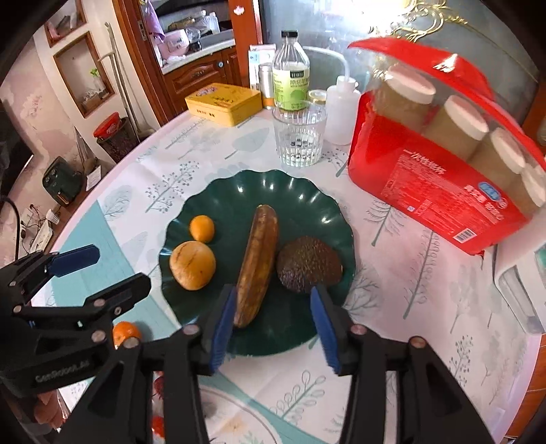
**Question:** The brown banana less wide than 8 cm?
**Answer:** yep

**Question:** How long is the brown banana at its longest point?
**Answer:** 13.5 cm

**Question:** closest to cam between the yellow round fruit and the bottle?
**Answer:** the yellow round fruit

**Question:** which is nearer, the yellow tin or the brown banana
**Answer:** the brown banana

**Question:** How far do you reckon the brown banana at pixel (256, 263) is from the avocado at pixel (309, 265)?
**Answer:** 5.1 cm

